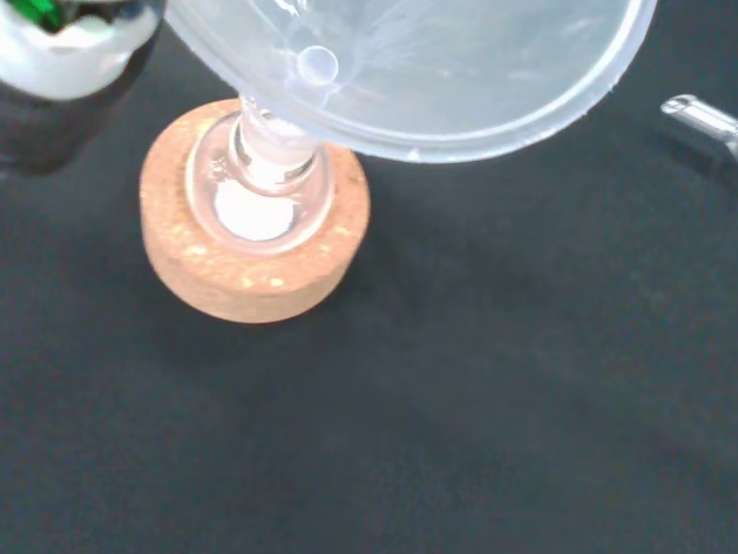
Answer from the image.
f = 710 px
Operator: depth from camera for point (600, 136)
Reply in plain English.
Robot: Its depth is about 33.7 cm.
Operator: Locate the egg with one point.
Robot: There isn't an egg in this view.
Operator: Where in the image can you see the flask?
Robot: (262, 190)
